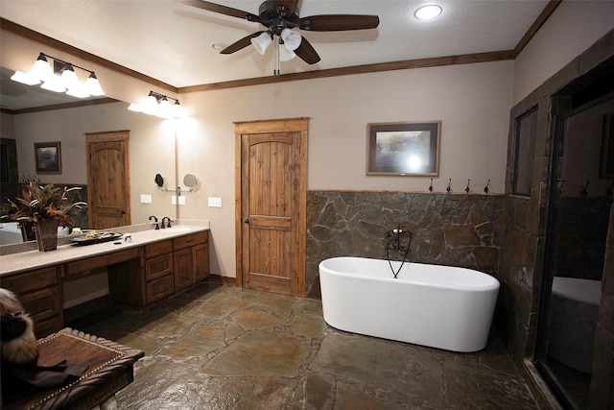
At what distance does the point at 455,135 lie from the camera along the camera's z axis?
3158 millimetres

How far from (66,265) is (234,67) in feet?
8.88

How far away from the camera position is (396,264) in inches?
132

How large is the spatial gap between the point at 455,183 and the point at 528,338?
5.23 feet

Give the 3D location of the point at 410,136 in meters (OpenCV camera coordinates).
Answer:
(1.19, -0.79, 3.29)

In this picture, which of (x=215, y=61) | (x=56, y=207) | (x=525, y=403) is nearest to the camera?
(x=525, y=403)

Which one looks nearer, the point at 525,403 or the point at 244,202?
the point at 525,403

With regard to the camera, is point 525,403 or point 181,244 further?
point 181,244

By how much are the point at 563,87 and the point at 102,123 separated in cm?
435

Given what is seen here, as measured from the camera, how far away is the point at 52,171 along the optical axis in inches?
112

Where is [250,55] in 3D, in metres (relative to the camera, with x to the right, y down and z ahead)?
(-0.62, -1.65, 3.15)

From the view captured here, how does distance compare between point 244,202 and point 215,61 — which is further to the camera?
point 244,202

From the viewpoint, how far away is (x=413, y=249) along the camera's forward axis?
3330 millimetres

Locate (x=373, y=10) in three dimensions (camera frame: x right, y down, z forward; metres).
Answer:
(0.54, -1.57, 2.30)

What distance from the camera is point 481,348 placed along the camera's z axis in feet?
8.68

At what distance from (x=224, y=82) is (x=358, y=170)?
2.24 meters

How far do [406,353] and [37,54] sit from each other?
4458 millimetres

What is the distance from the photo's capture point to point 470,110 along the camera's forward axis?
310cm

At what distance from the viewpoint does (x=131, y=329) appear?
2922 mm

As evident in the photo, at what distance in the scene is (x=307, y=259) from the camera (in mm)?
3752

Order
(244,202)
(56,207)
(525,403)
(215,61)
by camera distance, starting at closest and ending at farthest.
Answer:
1. (525,403)
2. (56,207)
3. (215,61)
4. (244,202)

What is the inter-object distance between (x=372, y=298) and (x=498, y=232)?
156 cm

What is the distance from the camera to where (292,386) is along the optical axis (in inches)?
85.0
